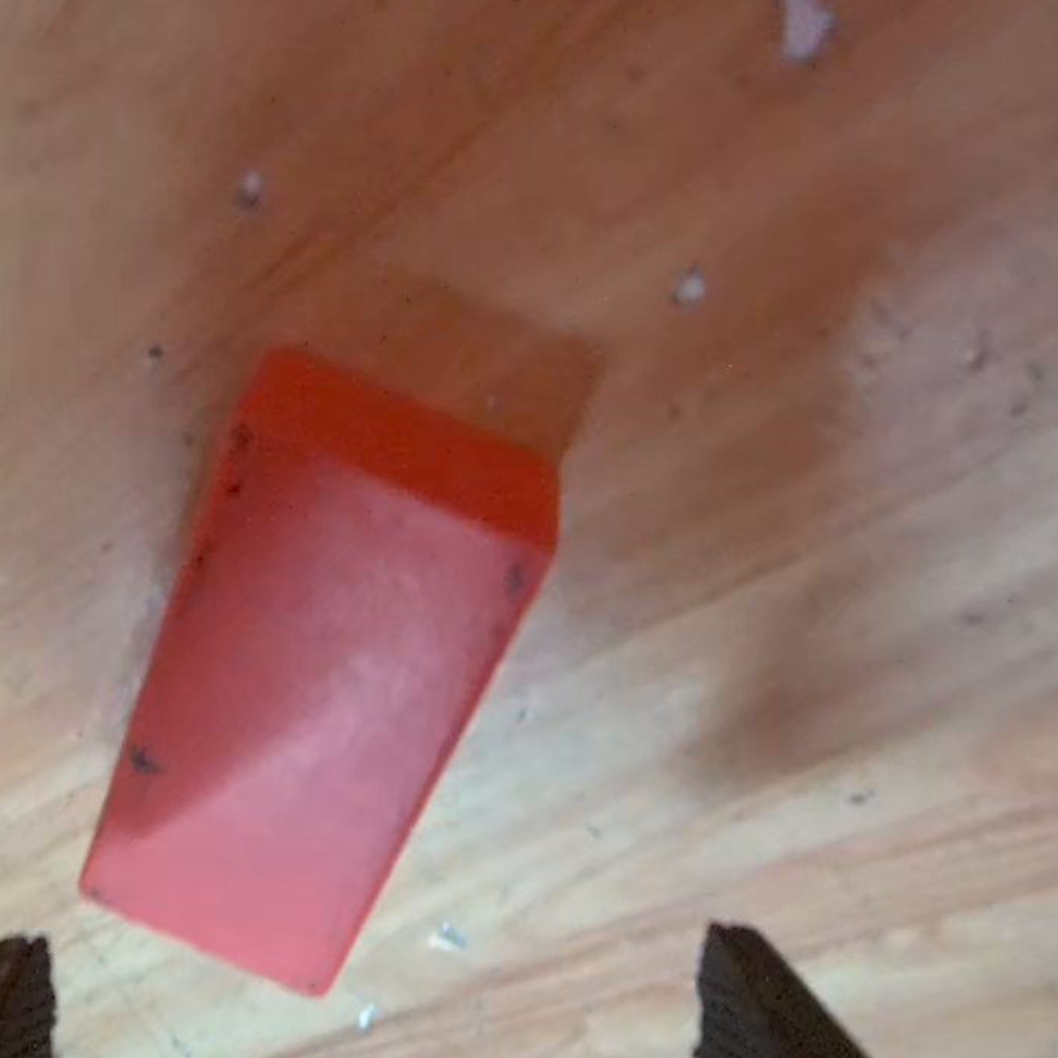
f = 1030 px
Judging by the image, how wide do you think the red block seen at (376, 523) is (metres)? 0.029
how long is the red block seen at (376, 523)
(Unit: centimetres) 6.2
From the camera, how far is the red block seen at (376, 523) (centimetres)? 8.9
